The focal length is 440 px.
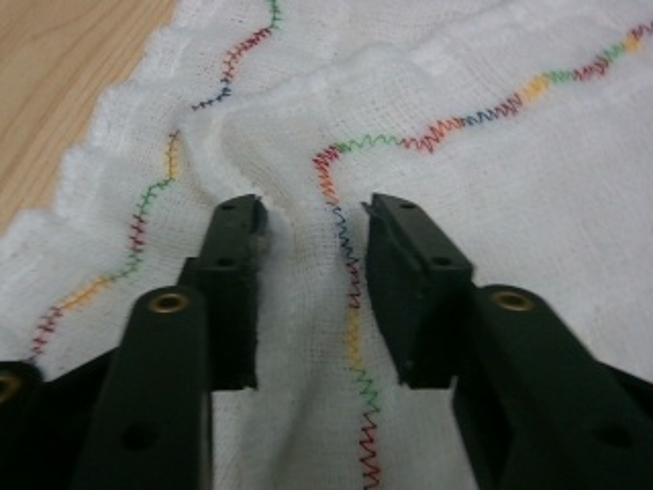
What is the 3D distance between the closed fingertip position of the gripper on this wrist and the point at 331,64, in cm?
5.5

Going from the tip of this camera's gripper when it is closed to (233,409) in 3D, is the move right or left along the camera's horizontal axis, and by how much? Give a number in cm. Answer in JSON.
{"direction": "left", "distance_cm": 1.7}

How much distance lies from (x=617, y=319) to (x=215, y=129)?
0.340ft

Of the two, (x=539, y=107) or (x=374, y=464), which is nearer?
(x=374, y=464)

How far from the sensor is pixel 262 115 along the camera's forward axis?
0.12 meters

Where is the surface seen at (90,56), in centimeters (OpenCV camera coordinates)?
(-7.7, -6.1, 13.6)

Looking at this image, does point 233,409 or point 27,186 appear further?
point 27,186

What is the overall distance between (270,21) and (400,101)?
0.190ft

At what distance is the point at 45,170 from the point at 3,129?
0.070ft

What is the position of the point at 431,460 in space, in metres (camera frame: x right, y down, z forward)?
(0.020, 0.041, 0.086)

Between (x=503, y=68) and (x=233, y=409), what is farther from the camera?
(x=503, y=68)

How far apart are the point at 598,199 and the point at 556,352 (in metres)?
0.06

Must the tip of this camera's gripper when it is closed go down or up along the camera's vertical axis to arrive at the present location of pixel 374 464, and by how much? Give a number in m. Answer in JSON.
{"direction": "down", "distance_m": 0.039}

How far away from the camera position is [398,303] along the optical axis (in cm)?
8.1

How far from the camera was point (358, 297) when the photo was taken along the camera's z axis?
93 millimetres

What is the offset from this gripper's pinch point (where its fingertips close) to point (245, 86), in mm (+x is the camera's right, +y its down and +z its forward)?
(-23, -48, 16)

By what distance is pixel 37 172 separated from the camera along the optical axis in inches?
4.77

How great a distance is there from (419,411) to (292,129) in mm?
71

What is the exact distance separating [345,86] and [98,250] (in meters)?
0.07

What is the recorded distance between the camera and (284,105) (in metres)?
0.12

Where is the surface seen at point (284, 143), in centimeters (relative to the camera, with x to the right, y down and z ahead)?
(-1.0, -2.5, 10.7)

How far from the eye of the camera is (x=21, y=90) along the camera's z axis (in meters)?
0.13

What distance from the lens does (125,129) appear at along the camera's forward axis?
0.385 feet

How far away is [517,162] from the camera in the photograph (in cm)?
11.0

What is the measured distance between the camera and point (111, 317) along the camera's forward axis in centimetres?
8.9
